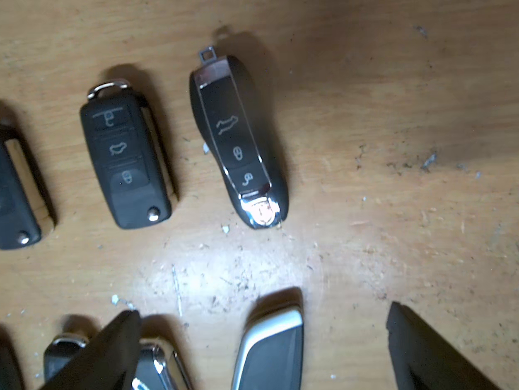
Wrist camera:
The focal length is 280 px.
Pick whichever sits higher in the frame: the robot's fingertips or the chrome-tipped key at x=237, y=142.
The chrome-tipped key at x=237, y=142 is higher in the frame.
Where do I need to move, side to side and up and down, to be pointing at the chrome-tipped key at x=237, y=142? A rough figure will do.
1 centimeter to the left and 4 centimeters up, then it's aligned.
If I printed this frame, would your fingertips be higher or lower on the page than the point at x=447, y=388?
In the frame, the fingertips appear higher than the point at x=447, y=388.
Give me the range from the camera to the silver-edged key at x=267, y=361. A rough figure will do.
Depth: 15 centimeters.
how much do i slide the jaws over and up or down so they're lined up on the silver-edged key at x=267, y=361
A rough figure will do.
0 centimeters to the right and 7 centimeters down should do it.
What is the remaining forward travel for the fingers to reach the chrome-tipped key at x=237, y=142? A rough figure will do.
The chrome-tipped key at x=237, y=142 is 5 centimeters ahead.
